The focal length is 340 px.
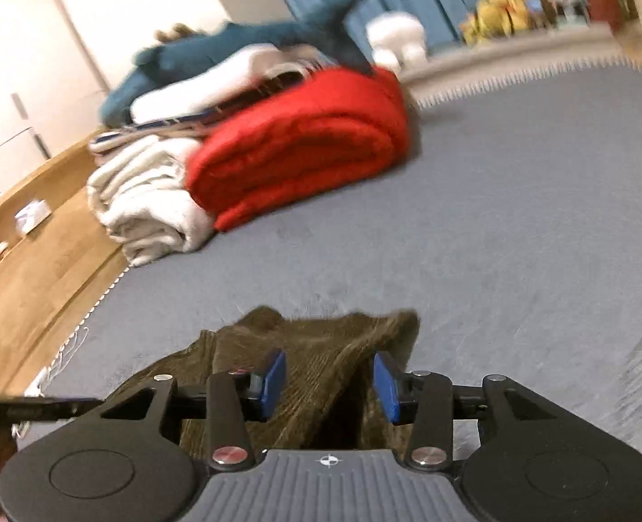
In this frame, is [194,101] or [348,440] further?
[194,101]

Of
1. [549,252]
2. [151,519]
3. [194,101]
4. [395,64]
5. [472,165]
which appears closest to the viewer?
[151,519]

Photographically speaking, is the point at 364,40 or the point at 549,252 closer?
the point at 549,252

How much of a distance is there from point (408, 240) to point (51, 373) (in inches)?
47.44

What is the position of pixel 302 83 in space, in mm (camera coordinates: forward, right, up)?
(752, -49, 438)

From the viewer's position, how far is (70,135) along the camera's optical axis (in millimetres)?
1228

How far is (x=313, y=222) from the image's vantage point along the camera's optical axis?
0.68 meters

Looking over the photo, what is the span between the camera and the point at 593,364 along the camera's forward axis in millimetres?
184

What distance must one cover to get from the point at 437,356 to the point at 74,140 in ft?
5.77

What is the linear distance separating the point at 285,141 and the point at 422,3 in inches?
51.04

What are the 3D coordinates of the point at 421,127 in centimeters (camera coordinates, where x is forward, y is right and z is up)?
(88.3, 28.3, 38.3)

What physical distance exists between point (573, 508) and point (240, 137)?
787 millimetres

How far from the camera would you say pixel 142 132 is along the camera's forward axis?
92.0cm

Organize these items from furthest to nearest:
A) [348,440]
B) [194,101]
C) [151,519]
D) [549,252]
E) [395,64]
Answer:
[395,64] > [194,101] > [549,252] > [348,440] > [151,519]

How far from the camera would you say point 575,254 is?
27.4 centimetres

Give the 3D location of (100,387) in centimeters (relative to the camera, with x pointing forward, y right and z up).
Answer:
(57.5, -47.5, -26.1)

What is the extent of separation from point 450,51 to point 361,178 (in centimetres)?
76.0

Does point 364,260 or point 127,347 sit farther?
point 127,347

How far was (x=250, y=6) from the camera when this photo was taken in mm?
1200

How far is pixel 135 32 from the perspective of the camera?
117.1 cm

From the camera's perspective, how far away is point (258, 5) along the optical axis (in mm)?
1255

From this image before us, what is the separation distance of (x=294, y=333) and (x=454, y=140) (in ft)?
1.90

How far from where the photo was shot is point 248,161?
0.75 m
